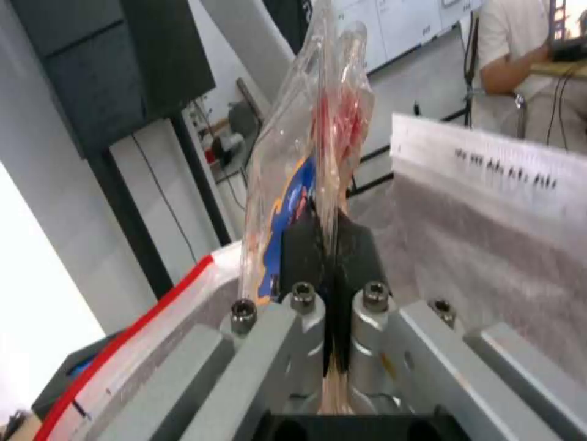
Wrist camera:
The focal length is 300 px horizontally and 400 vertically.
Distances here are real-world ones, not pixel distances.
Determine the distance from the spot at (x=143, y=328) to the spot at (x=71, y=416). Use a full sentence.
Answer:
distance from the spot at (x=143, y=328) to the spot at (x=71, y=416) is roughly 6.8 cm
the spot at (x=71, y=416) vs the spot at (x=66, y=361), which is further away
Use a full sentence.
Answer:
Of the spot at (x=71, y=416) and the spot at (x=66, y=361), the camera is farther from the spot at (x=66, y=361).
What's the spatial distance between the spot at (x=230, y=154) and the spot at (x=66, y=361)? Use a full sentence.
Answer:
The distance from the spot at (x=230, y=154) to the spot at (x=66, y=361) is 144.1 cm.
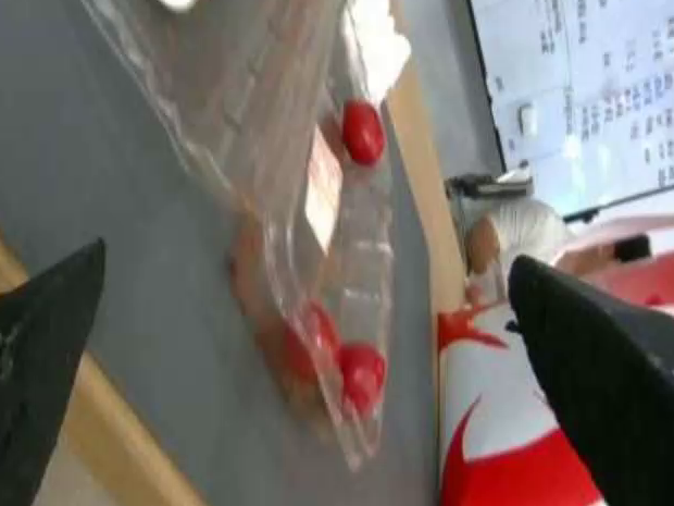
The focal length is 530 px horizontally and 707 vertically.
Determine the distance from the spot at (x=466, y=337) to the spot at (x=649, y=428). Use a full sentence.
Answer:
distance from the spot at (x=466, y=337) to the spot at (x=649, y=428) is roughly 47.4 cm
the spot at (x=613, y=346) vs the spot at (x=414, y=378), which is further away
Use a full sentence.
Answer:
Of the spot at (x=613, y=346) and the spot at (x=414, y=378), the camera is farther from the spot at (x=414, y=378).
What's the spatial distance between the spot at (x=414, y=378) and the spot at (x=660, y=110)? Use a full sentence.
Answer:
The distance from the spot at (x=414, y=378) to the spot at (x=660, y=110) is 317.4 cm.
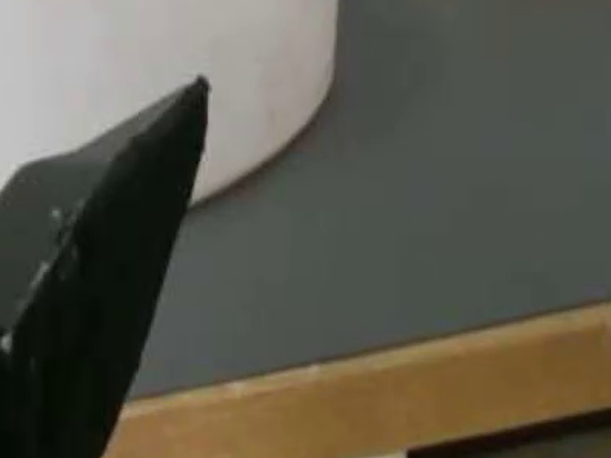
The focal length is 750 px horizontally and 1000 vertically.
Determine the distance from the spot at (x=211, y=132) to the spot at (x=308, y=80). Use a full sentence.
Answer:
distance from the spot at (x=211, y=132) to the spot at (x=308, y=80) is roughly 4.4 cm
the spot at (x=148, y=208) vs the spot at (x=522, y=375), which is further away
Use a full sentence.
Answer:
Of the spot at (x=148, y=208) and the spot at (x=522, y=375), the camera is farther from the spot at (x=522, y=375).
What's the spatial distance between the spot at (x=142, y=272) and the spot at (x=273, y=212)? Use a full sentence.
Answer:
The distance from the spot at (x=142, y=272) to the spot at (x=273, y=212) is 13.9 cm.
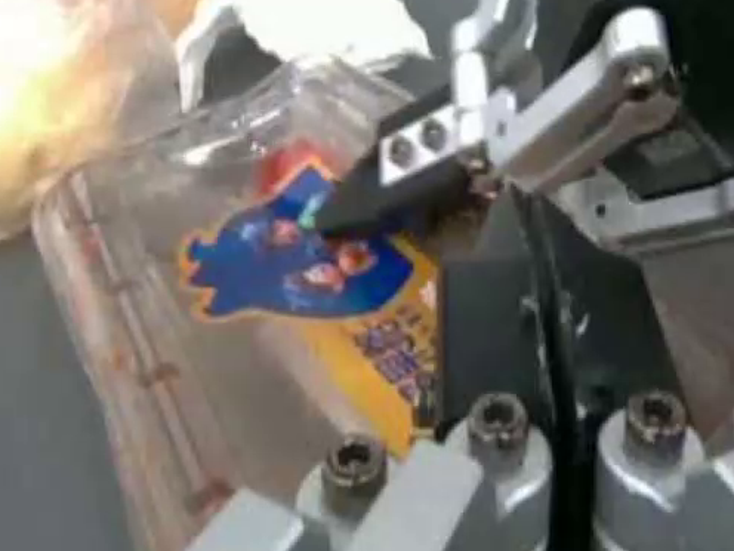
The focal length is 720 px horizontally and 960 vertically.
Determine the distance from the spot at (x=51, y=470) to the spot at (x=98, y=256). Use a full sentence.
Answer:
distance from the spot at (x=51, y=470) to the spot at (x=98, y=256) is roughly 7.3 cm
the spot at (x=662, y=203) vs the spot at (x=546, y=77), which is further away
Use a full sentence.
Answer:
Of the spot at (x=662, y=203) and the spot at (x=546, y=77), the camera is farther from the spot at (x=662, y=203).
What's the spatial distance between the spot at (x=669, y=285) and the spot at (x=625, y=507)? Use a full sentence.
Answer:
The distance from the spot at (x=669, y=285) to the spot at (x=625, y=507) is 13.9 cm.
